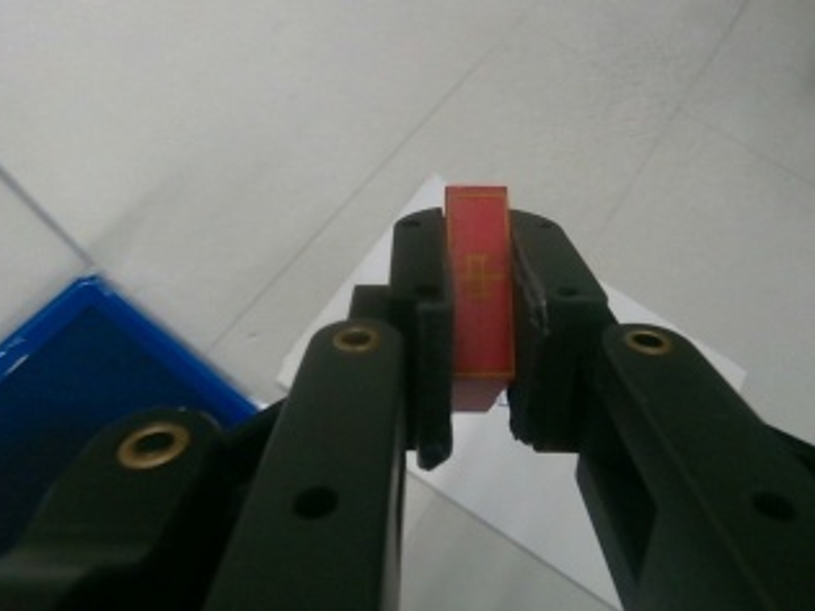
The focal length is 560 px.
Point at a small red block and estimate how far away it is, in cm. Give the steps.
Pixel: (479, 299)
Edge pixels: (476, 186), (484, 409)
Span in the image = √((484 − 476)² + (409 − 186)²) = 223 px
True span ≈ 4.4 cm
Distance from the camera = focal length × true span / span in the image = 560 × 4.4 / 223 = 11.0 cm
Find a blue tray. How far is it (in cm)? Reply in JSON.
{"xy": [1, 428], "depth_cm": 16.2}
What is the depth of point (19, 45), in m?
0.24
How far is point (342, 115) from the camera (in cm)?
24.4
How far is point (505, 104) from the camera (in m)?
0.26
